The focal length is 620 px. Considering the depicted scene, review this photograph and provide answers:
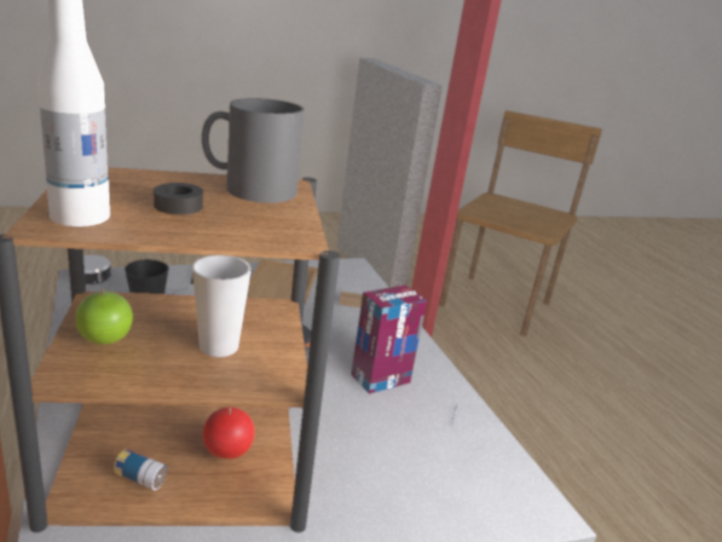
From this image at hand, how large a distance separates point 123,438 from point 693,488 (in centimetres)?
185.2

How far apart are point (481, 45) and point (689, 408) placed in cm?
154.3

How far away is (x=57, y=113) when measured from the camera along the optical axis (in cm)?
56.2

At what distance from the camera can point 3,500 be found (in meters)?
1.448

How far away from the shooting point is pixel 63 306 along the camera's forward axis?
1175 millimetres

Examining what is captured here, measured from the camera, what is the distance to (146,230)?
62.4cm

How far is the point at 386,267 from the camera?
2786 millimetres

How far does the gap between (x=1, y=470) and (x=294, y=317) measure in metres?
1.054

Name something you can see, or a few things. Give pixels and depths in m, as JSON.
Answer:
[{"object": "mug", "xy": [260, 148], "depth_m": 0.712}, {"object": "bottle", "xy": [71, 113], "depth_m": 0.564}, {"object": "box", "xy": [387, 338], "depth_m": 1.025}, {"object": "cup", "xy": [146, 270], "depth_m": 1.229}]

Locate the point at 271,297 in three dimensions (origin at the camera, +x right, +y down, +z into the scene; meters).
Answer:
(-0.192, 0.056, 1.317)

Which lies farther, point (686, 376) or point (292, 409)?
point (686, 376)

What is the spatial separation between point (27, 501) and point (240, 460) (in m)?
0.277

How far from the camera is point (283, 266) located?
1458 millimetres

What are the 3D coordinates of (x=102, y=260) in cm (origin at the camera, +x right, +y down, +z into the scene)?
(-55.7, -2.2, 129.5)

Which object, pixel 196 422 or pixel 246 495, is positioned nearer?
pixel 246 495

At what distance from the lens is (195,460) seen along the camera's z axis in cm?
85.4

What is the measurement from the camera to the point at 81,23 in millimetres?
555
